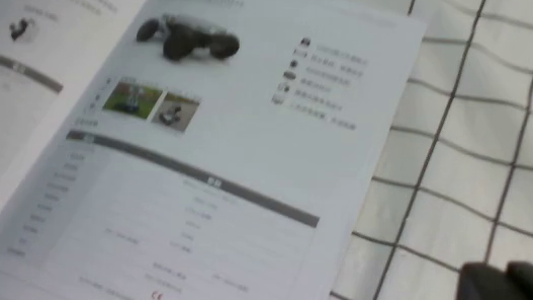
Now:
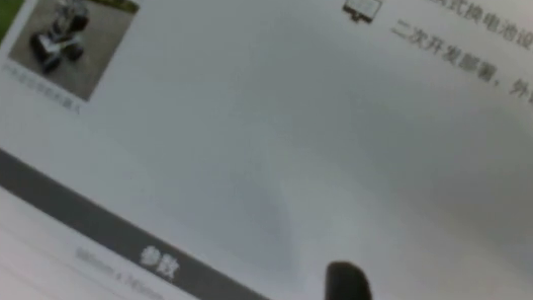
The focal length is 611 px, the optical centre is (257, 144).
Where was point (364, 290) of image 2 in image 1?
on the gripper
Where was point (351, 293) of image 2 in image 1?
on the gripper
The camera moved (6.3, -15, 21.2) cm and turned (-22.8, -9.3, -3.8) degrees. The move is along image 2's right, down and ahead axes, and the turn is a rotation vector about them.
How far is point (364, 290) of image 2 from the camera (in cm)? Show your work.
Match in image 1: it moves with the camera, so can't triangulate
Depth ≈ 10.3 cm
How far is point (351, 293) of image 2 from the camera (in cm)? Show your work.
Match in image 1: it moves with the camera, so can't triangulate
Depth ≈ 10.0 cm
